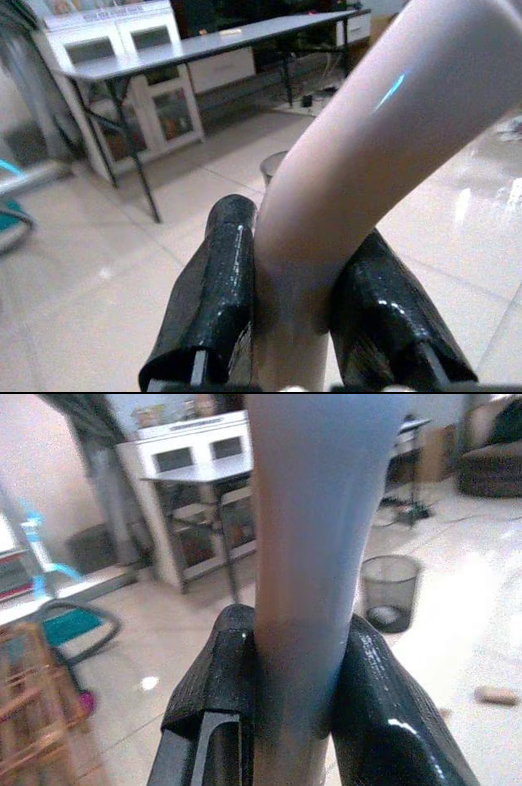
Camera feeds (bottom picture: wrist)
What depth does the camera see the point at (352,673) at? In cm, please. Roughly 7 centimetres
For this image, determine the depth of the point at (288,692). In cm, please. Roughly 7 centimetres
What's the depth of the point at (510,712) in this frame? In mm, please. Roughly 941 millimetres
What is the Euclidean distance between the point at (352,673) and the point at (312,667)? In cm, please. Roughly 1 centimetre
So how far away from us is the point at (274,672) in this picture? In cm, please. Roughly 7 centimetres
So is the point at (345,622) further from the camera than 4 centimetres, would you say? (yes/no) Yes
